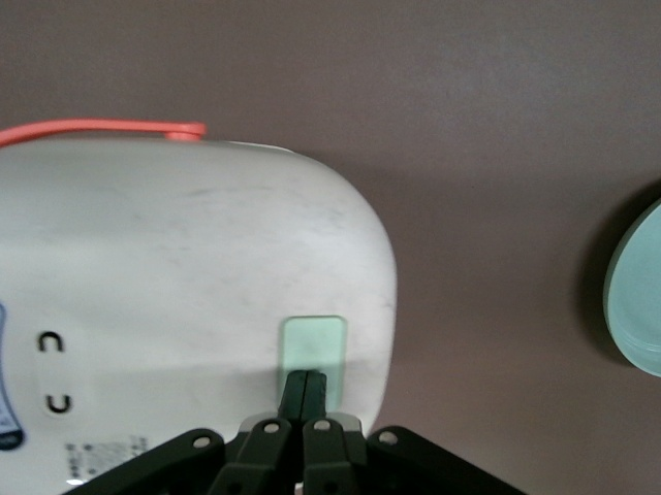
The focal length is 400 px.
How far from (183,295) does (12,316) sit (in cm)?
5.8

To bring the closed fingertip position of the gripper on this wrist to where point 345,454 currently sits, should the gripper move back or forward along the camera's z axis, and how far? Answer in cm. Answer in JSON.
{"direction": "back", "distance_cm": 6.1}

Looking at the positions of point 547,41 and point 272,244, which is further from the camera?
point 547,41

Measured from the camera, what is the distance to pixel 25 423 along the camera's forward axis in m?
0.145

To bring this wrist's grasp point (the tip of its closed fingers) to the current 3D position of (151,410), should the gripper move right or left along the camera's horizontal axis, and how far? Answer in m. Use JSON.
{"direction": "left", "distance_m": 0.060}

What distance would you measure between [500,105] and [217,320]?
28.0 centimetres

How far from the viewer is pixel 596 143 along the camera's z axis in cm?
33.0

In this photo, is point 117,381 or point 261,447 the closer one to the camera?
point 261,447

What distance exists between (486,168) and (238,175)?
25.0cm

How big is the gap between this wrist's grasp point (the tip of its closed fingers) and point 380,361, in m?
0.029

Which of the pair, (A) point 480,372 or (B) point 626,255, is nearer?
(B) point 626,255

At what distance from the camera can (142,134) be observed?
0.296m

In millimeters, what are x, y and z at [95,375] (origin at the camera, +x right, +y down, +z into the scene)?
(-88, 47, 144)

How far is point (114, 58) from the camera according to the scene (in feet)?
0.921

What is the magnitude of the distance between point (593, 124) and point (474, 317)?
0.191 m

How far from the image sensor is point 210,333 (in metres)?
0.145

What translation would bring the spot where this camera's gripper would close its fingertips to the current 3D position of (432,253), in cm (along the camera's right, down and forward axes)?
(9.4, -4.9, 19.0)

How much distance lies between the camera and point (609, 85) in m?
0.317

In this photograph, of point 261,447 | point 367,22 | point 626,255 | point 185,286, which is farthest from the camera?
point 626,255

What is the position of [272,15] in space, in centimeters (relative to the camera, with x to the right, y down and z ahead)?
(-4.5, -16.7, 28.3)

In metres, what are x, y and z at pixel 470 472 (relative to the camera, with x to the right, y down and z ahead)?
(0.030, 0.050, 0.088)

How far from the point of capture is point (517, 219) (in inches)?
13.48

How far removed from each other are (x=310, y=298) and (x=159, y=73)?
23.4 cm

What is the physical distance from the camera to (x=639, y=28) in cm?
30.7

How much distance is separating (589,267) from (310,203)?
328mm

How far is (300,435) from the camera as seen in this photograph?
116 millimetres

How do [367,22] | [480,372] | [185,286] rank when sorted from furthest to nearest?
[480,372], [367,22], [185,286]
